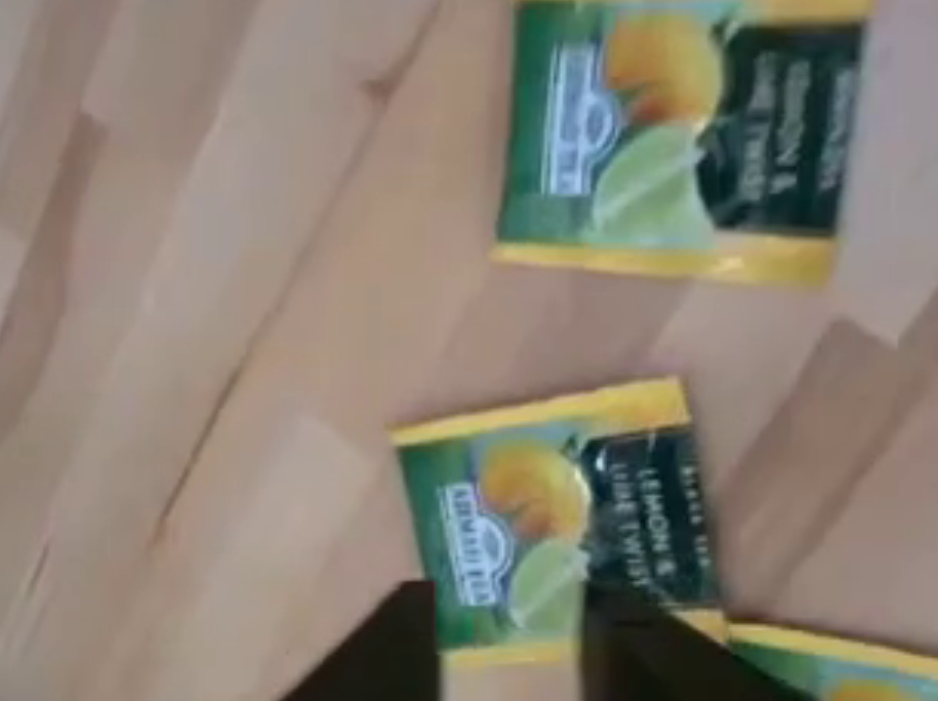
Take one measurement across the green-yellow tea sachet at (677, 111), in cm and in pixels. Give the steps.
Real span: about 7.3 cm
Edges: (514, 99), (849, 125)
Apparent span = sqrt((849 - 514)^2 + (125 - 99)^2) = 336 px
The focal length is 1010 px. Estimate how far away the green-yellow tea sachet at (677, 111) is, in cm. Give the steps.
Distance from the camera = focal length * real span / apparent span = 1010 * 7.3 / 336 = 21.9 cm
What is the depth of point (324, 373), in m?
0.271
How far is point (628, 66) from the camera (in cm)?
22.1
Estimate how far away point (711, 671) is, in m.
0.082
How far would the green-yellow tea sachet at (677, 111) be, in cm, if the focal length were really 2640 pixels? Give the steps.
Distance from the camera = focal length * real span / apparent span = 2640 * 7.3 / 336 = 57.4 cm
